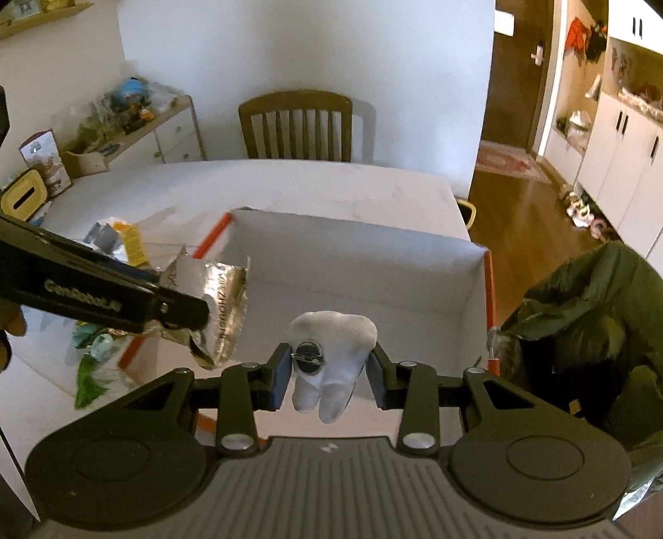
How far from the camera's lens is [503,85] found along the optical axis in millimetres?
1953

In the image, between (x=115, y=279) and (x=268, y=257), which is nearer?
(x=115, y=279)

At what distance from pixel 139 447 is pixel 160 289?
79 mm

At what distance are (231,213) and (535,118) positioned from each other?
2.976 metres

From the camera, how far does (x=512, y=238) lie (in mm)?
1547

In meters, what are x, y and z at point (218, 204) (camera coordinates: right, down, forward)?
(-0.197, -0.130, 0.520)

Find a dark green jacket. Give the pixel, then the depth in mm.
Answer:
[589, 324], 433 mm

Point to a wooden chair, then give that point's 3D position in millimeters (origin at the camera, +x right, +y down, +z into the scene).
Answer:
[296, 127], at (-126, -585, 1110)

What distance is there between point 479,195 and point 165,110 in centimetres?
189.1

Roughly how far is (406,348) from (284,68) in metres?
1.157

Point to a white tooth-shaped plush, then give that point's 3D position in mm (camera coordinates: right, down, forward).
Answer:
(332, 357), at (1, 34, 129)

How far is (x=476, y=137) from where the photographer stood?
108.4 centimetres

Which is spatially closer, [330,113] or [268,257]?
[268,257]

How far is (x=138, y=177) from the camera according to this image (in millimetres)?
654

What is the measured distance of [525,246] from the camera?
1494 millimetres

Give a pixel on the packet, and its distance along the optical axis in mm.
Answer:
[220,307], 174 mm

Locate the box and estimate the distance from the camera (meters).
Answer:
(373, 270), 0.319 meters

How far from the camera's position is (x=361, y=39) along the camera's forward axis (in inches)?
34.76

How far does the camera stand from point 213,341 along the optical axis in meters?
0.165

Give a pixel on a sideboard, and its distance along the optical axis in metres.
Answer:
(141, 151), 0.889 metres

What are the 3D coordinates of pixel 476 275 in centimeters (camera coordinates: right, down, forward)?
(14.4, -0.1, 27.8)

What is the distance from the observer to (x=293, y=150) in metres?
1.175

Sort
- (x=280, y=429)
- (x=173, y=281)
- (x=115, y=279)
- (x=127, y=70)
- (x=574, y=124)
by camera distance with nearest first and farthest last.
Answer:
(x=115, y=279) < (x=173, y=281) < (x=280, y=429) < (x=127, y=70) < (x=574, y=124)
